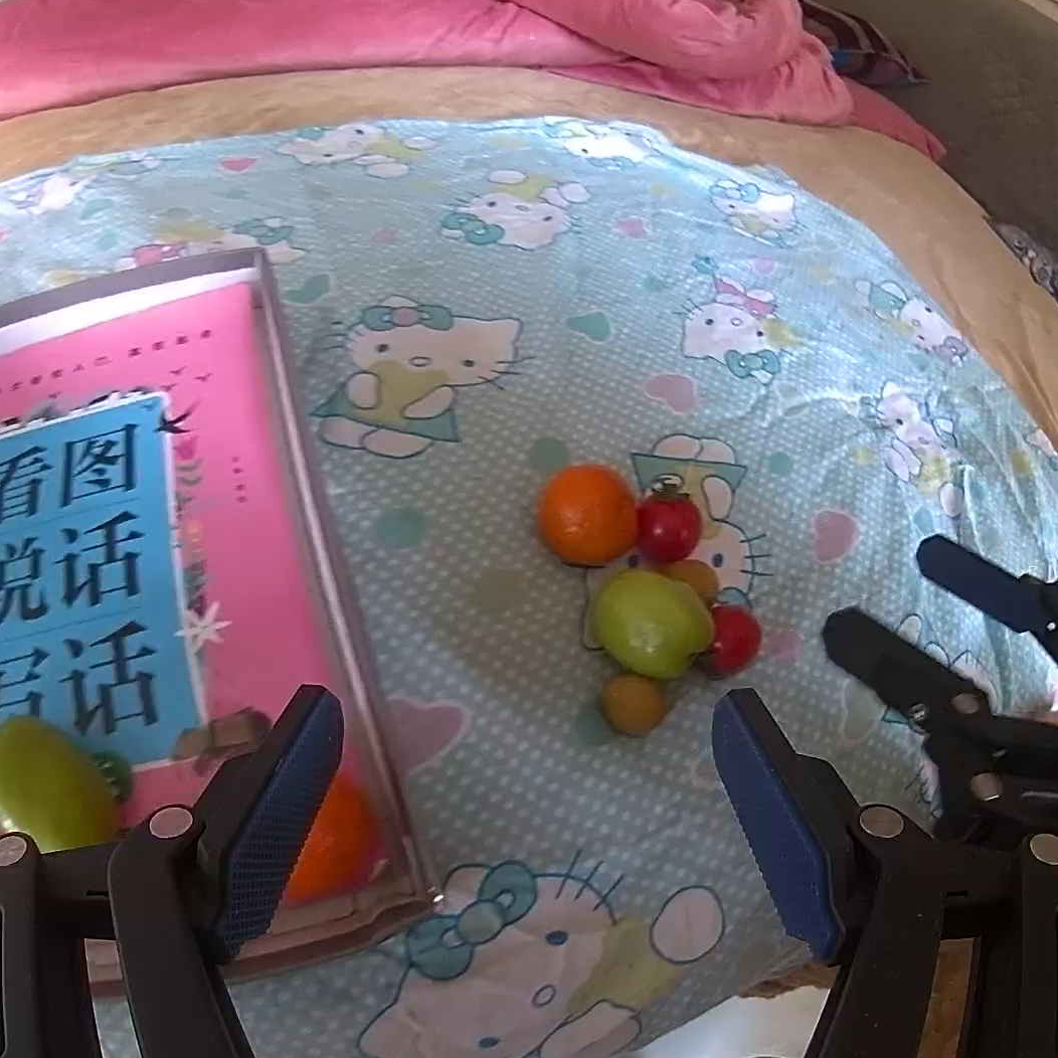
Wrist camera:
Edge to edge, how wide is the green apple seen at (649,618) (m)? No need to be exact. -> 0.04 m.
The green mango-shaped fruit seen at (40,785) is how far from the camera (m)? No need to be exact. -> 0.12 m.
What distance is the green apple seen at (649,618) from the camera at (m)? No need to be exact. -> 0.22 m.
